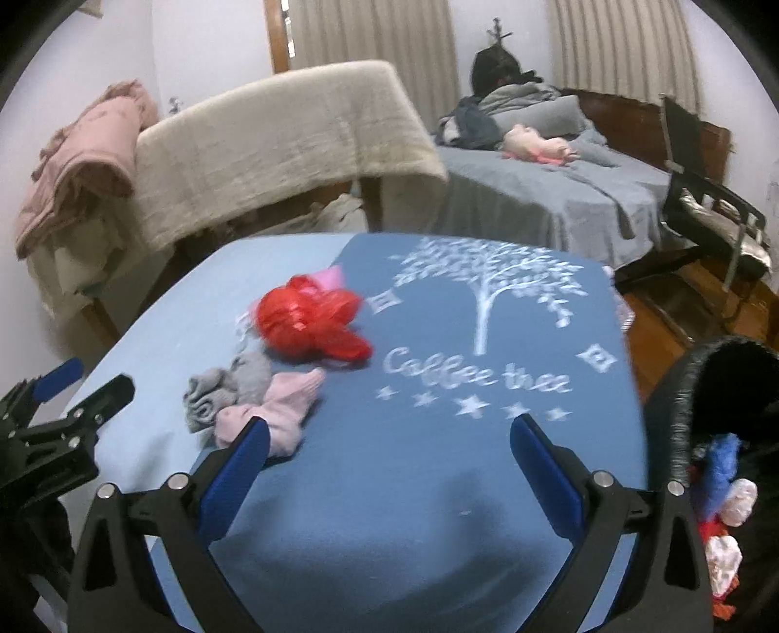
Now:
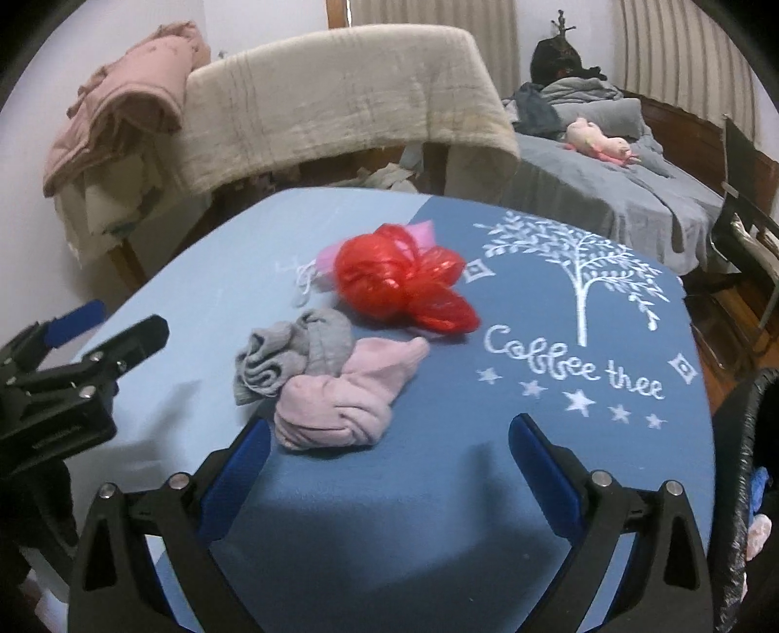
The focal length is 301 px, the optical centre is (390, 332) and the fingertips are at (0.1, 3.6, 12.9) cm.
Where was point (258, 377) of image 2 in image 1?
[199, 409]
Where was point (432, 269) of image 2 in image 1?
[328, 310]
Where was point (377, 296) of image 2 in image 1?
[289, 338]
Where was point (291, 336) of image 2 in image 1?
[221, 378]
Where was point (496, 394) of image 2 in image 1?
[392, 407]
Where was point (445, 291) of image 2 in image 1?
[334, 329]
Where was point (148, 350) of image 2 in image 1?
[119, 404]
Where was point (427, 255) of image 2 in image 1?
[324, 299]
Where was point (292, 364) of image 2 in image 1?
[222, 398]
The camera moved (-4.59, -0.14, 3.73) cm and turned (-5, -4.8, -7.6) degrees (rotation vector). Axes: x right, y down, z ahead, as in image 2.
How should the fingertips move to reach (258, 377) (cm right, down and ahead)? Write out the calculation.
Match in image 1: (199, 409)
Lens distortion: too large to triangulate
Depth by eye: about 11.7 cm
Right of the camera: about -5.6 cm
Down from the camera: about 1.9 cm
From the fingertips = (right, down, depth) - fingertips = (-5.6, 1.9, 11.7) - (0.1, 3.6, 12.9) = (-5.7, -1.7, -1.2) cm
Would closing now pinch that exact spot? no
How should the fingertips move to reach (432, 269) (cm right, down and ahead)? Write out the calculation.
Match in image 1: (328, 310)
Lens distortion: small
With the camera's turn undone = (328, 310) rotated by (5, 4.8, 7.6) degrees = (358, 278)
Shift in x = 358 - 432 = -74 px
Pixels from centre = 358 - 390 = -32 px
Depth = (focal length * move right - pixels from centre * move ahead) / shift = (301 * (-4.59) - (-32) * 3.73) / (-74) = (-1381.59 - (-119.36)) / (-74) = -1262.23 / (-74) = 17.1 cm
Right of the camera = (x - centre x) * depth / focal length = (432 - 390) * 17.1 / 301 = 2.4 cm
Down from the camera = (y - centre y) * depth / focal length = (269 - 332) * 17.1 / 301 = -3.6 cm
From the fingertips = (right, down, depth) - fingertips = (2.4, -3.6, 17.1) - (0.1, 3.6, 12.9) = (2.3, -7.2, 4.2) cm
Would closing now pinch that exact spot? no
